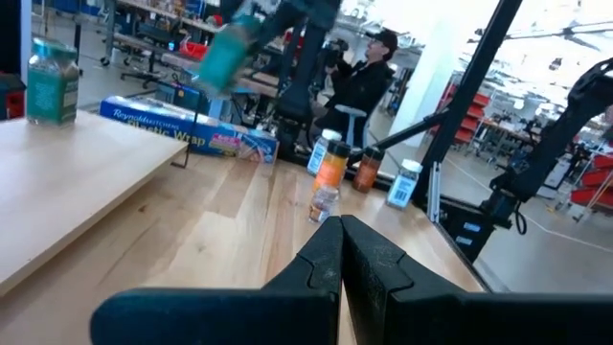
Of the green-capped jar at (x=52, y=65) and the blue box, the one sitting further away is the blue box.
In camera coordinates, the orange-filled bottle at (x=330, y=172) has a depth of 24 inches.
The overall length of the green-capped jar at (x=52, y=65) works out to 4 inches.
